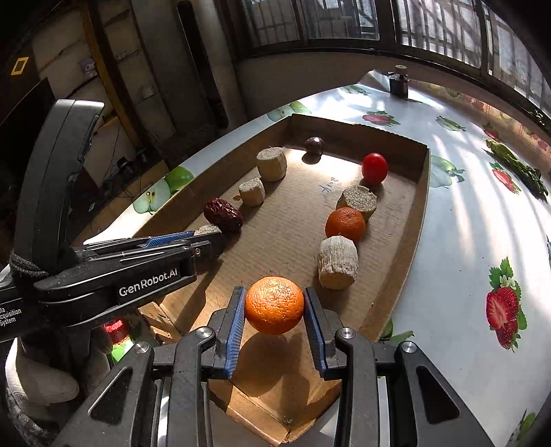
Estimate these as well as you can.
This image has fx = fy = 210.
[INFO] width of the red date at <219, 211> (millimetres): 22
